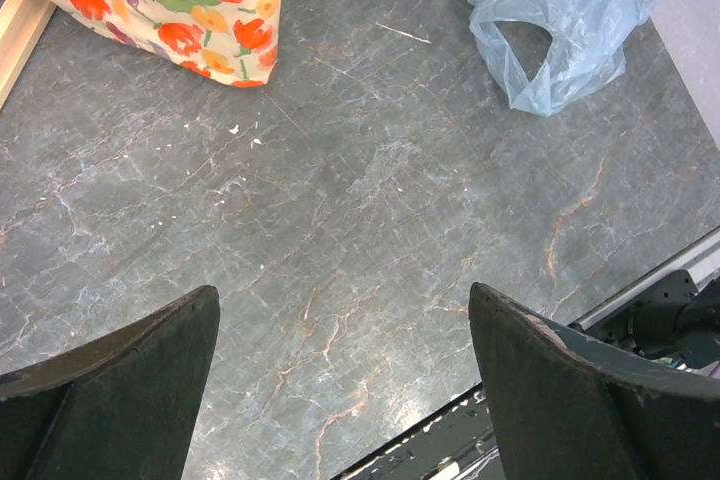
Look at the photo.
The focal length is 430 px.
Which way must you shift to be aligned with the floral bag located at (215,35): left or right?
(A) left (B) right
A
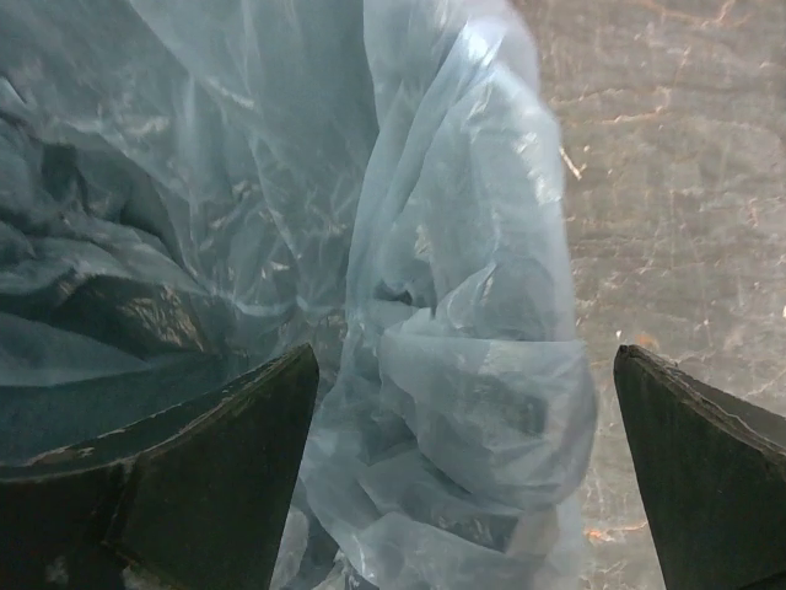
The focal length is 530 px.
Which way must you shift to be aligned with the trash bag located at (257,172): left or right?
(A) right (B) left
B
